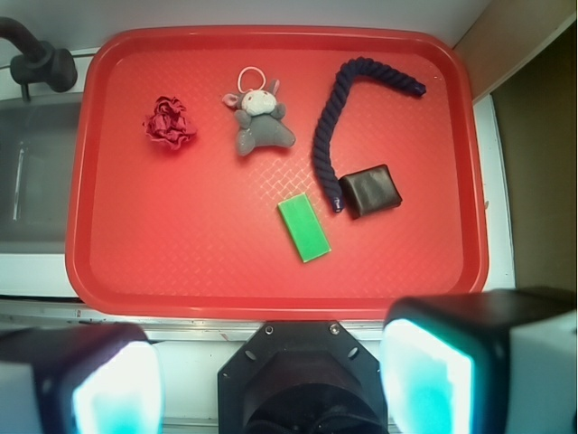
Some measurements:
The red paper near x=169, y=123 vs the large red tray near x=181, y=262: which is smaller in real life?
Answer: The red paper.
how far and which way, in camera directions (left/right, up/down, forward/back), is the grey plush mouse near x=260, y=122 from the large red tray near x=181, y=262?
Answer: Right 7.8cm, up 13.3cm and back 1.6cm.
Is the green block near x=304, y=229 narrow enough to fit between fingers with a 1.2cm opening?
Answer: Nope.
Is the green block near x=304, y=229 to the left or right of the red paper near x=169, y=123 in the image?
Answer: Right.
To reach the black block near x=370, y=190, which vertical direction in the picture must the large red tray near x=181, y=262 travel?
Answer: Up.
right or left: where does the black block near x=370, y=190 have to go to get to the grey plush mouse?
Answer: Left.
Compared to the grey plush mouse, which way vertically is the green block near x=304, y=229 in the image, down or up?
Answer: Down.
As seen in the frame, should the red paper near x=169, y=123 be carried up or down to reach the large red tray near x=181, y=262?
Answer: Down.
